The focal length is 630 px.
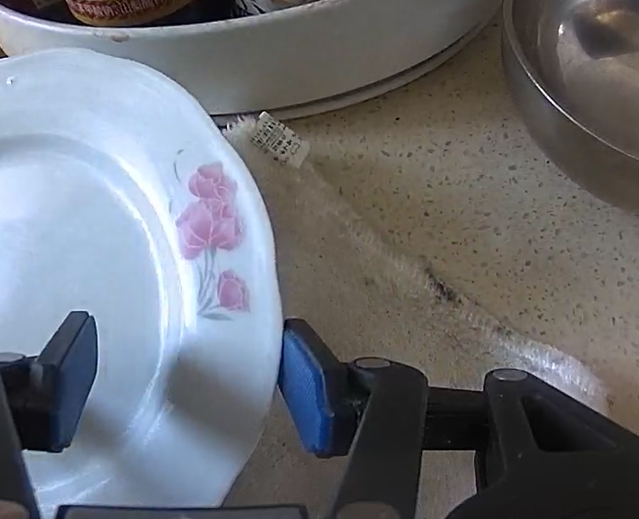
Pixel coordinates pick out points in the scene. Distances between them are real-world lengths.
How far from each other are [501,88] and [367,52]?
0.214ft

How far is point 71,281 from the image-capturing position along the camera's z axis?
0.516 feet

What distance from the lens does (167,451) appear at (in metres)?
0.133

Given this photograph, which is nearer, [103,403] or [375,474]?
[375,474]

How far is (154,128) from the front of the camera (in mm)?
148

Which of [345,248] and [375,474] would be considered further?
[345,248]

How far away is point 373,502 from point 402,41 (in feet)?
0.614

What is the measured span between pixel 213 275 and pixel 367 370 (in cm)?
5.1

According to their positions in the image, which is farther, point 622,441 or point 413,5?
point 413,5

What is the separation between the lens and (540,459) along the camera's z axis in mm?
72

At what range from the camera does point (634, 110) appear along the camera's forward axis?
0.674ft

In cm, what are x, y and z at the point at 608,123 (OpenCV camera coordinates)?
(10.3, -4.3, 20.3)

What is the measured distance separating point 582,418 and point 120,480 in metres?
0.099

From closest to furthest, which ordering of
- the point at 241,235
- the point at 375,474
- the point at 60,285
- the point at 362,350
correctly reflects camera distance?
the point at 375,474
the point at 241,235
the point at 60,285
the point at 362,350

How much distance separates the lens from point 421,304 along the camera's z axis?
0.197 meters

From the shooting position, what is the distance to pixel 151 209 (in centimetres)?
15.1

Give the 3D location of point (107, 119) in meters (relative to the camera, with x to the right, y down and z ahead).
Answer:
(-0.054, -0.036, 0.155)

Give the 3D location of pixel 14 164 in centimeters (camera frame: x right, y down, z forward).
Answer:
(-8.8, -2.7, 16.8)

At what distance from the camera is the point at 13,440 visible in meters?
0.070

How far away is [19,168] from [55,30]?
0.216 ft

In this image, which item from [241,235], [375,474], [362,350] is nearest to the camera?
[375,474]

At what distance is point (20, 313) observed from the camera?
0.525 ft

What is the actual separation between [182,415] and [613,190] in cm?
14.6
